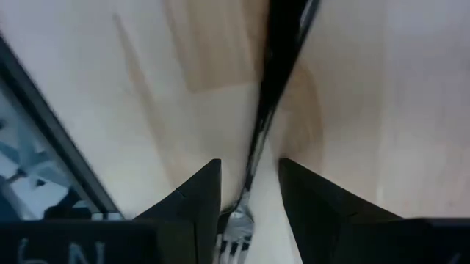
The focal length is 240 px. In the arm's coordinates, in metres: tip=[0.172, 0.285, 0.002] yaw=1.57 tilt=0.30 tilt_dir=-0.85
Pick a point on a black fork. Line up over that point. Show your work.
Black fork: at (255, 158)
Going straight down, the gripper lands at: (258, 168)
Gap right in the picture ≈ -0.002 m
Gap up in the picture ≈ 0.005 m
Picture right, in the arm's axes = (cos(yaw), sin(yaw)) = (cos(1.57), sin(1.57)) = (0.001, 1.000)
Picture up, in the arm's axes = (-sin(yaw), cos(yaw)) = (-1.000, 0.001)
Move = gap right * picture right + gap up * picture up = -0.002 * (0.001, 1.000) + 0.005 * (-1.000, 0.001) = (-0.005, -0.002) m
Goal = tip + move = (0.172, 0.285) + (-0.005, -0.002) = (0.167, 0.283) m
Length of the move = sqrt((-0.005)^2 + (-0.002)^2) = 0.005 m
Lined up already (within 0.02 m)? 0.005 < 0.02, so yes
